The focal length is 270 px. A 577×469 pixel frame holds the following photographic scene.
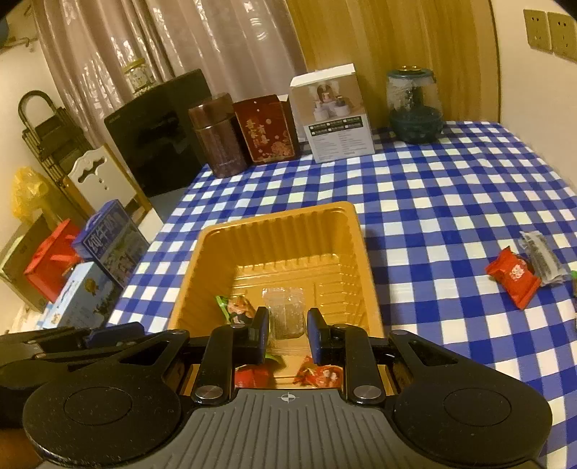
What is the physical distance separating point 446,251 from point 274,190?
0.342 meters

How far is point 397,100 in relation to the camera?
1.508 feet

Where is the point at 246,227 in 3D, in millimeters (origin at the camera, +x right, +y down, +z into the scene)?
(-55, -31, 362)

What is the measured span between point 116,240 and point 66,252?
323mm

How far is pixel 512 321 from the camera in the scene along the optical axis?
20.7cm

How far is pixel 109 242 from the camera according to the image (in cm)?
78.0

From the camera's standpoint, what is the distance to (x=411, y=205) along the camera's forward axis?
38.4cm

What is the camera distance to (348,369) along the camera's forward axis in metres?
0.067

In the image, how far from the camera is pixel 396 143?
534mm

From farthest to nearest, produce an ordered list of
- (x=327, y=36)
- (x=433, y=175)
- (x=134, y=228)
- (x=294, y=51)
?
(x=294, y=51) > (x=134, y=228) > (x=327, y=36) > (x=433, y=175)

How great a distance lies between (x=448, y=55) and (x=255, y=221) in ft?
1.980

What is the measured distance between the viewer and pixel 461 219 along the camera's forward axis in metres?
0.331

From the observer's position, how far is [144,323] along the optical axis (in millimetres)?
361

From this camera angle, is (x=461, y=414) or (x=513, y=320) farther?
(x=513, y=320)

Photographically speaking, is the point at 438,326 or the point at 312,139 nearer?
the point at 438,326

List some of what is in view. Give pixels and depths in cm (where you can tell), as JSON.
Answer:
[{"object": "small clear plastic-wrapped snack", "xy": [283, 318]}, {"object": "red square snack packet", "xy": [514, 278], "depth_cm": 21.9}, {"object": "grey-and-white crinkled wrapper", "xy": [543, 258]}]

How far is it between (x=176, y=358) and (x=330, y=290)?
266 mm

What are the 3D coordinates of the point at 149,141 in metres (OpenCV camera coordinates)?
(-0.466, -0.369, 0.780)
